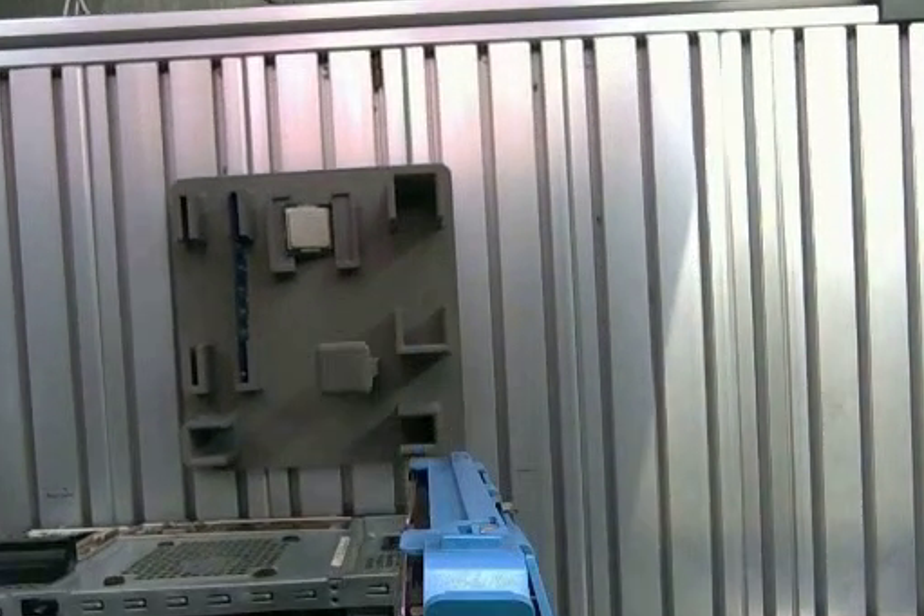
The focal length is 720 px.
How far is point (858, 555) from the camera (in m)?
0.549
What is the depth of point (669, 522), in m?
0.548
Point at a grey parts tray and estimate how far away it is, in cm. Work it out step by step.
Position in the image: (317, 304)
Endpoints: (308, 172), (325, 464)
Apparent size = √((325 - 308)² + (464 - 172)²) = 292 px
Real size ≈ 21.7 cm
Depth = focal length × real size / apparent size = 720 × 21.7 / 292 = 53.5 cm
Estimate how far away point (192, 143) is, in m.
0.537
